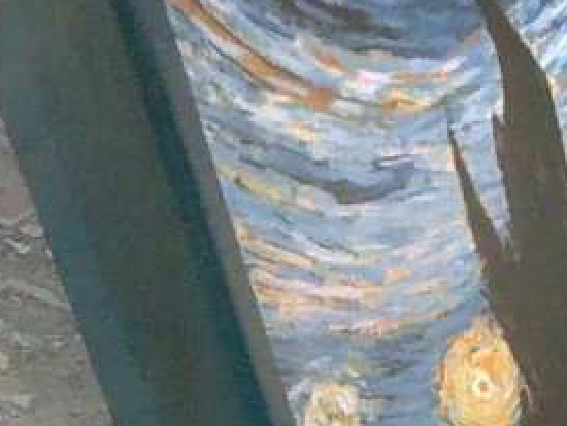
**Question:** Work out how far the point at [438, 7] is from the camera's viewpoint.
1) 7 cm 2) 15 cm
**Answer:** 1

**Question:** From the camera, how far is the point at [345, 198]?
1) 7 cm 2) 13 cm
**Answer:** 1

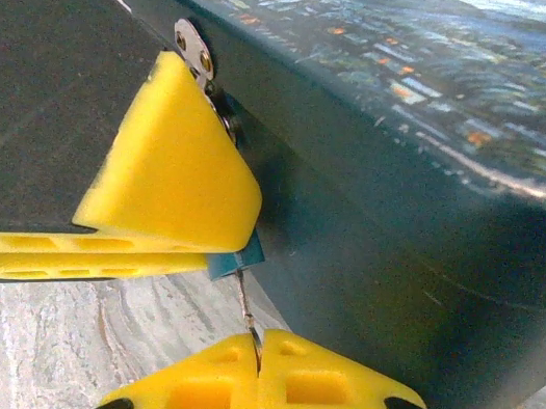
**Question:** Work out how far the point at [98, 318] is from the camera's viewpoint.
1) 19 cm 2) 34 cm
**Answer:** 1

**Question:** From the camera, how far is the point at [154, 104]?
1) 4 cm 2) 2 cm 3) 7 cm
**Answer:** 3

